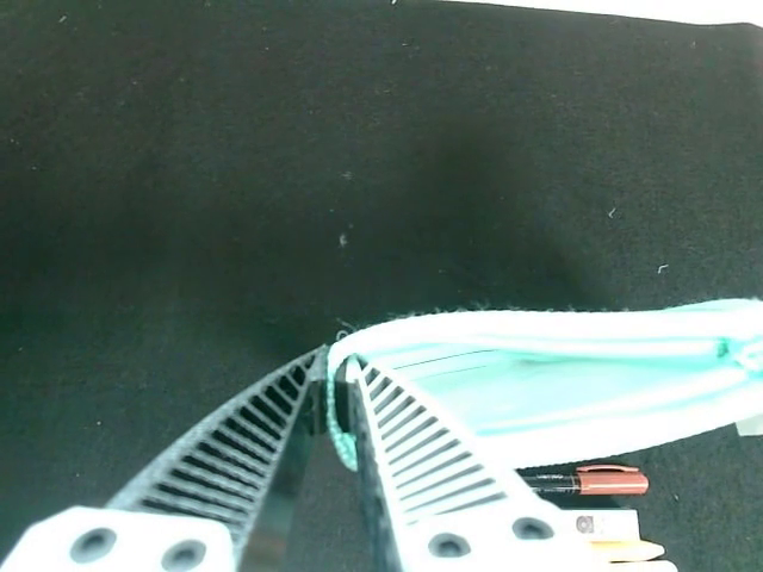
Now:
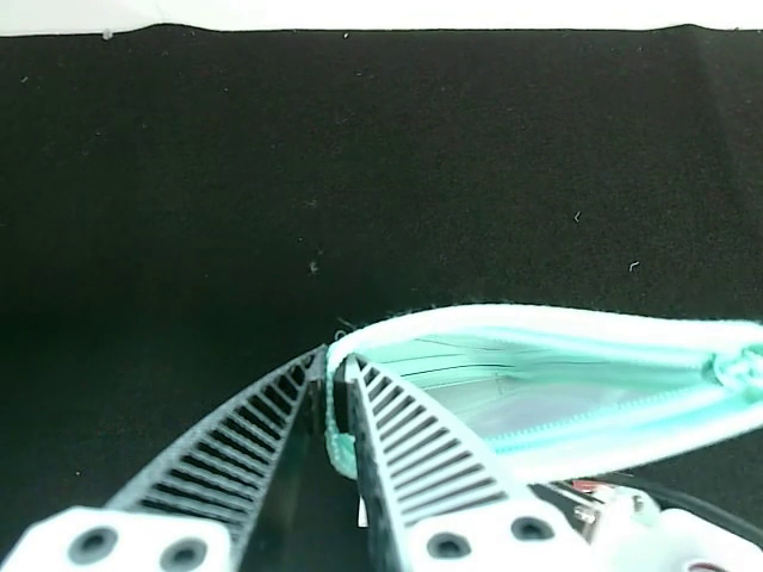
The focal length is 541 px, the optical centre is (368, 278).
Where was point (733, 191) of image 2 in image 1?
out of view
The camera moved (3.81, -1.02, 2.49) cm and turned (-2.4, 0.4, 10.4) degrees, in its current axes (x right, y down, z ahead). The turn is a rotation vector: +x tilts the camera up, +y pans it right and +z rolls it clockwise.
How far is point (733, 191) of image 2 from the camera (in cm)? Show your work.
Same point in image 1: out of view, so can't triangulate
Depth ~ 31.9 cm
